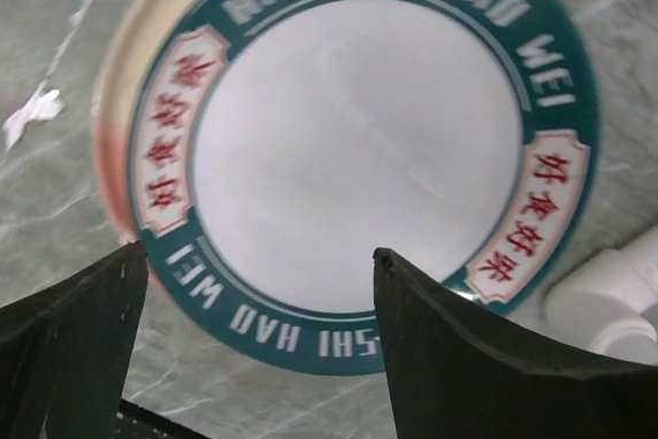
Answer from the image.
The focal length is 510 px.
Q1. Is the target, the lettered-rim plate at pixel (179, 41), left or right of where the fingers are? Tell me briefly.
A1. Left, that's it.

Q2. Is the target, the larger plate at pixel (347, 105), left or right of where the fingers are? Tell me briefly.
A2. Right, that's it.

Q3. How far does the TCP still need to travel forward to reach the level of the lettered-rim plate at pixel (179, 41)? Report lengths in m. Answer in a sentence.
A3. It's 0.082 m.

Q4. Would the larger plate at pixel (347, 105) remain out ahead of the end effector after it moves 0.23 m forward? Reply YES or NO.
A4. NO

